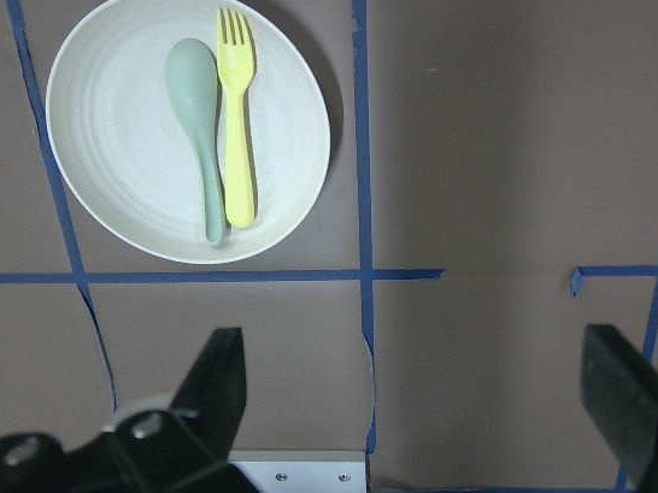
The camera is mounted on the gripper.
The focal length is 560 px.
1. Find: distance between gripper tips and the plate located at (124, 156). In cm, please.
Looks like 33.2 centimetres.
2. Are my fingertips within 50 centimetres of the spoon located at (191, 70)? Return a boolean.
true
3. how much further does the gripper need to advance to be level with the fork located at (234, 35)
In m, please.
The fork located at (234, 35) is 0.244 metres ahead.
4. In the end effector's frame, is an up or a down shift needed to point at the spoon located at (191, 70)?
The gripper should go up.
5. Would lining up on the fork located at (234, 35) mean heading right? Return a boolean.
false
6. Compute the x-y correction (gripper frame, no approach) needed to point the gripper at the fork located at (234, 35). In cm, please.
Move 10.9 centimetres to the left and 10.2 centimetres up.
